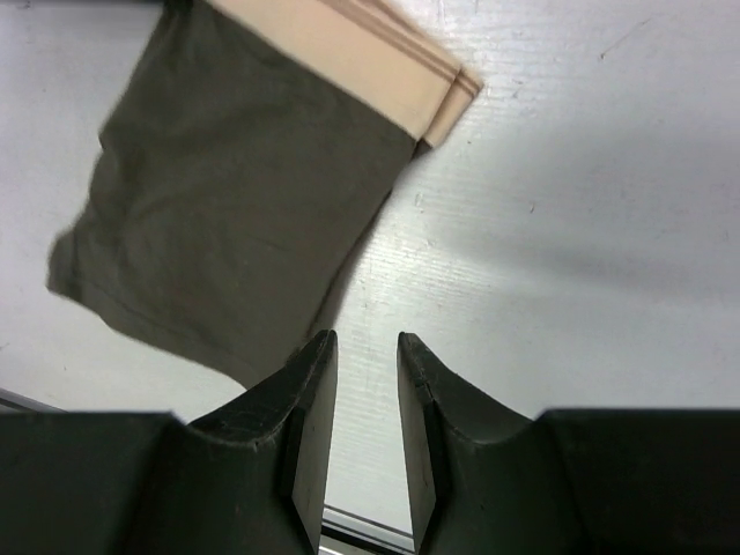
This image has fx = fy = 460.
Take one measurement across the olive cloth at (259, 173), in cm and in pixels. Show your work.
Actual size ≈ 15.8 cm
Endpoints: (128, 82), (356, 241)
Size in the image = √((356 - 128)² + (241 - 82)²) = 278 px
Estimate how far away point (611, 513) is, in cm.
2.9
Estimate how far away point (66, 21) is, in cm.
25.5
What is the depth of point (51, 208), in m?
0.300
